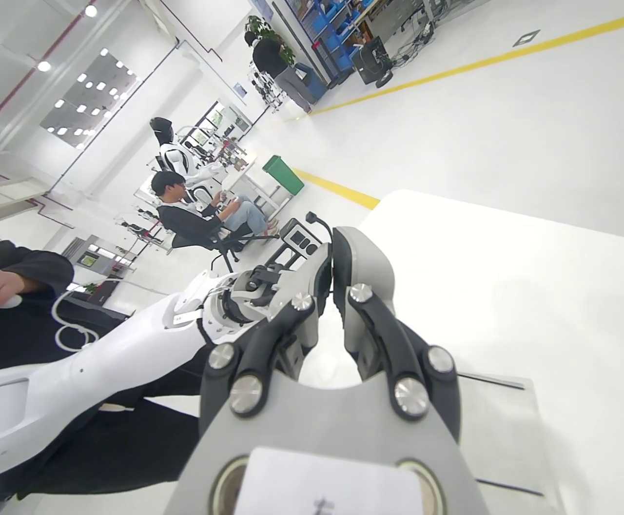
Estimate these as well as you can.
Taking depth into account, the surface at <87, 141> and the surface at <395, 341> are 7.33 m apart.
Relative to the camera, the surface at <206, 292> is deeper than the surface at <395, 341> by 0.22 m.
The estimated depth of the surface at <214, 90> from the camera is 5.35 m.
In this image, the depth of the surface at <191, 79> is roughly 5.10 m.
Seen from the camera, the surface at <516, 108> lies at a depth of 1.33 m.
